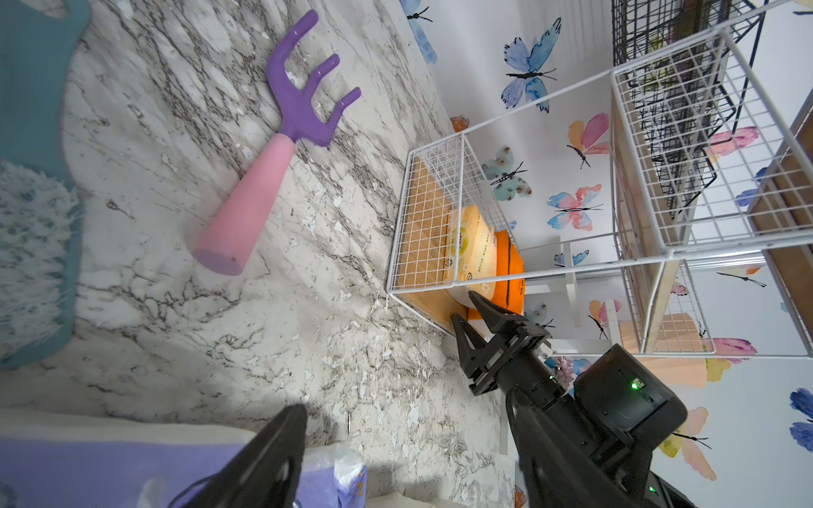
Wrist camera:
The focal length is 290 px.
[request] Based on this wrist cam shot, is the three-pronged purple plastic rake at 230,238 left of where the TCP is now? (yes/no)
[reply] yes
[request] How far forward of the tool tip is the three-pronged purple plastic rake at 230,238, along the tool axis? Answer in a sentence.
[reply] The three-pronged purple plastic rake at 230,238 is 3 in ahead.
[request] For the gripper to line up with the three-pronged purple plastic rake at 230,238, what vertical move in the gripper's own frame is needed? Answer in a sentence.
[reply] It's 1 in up.
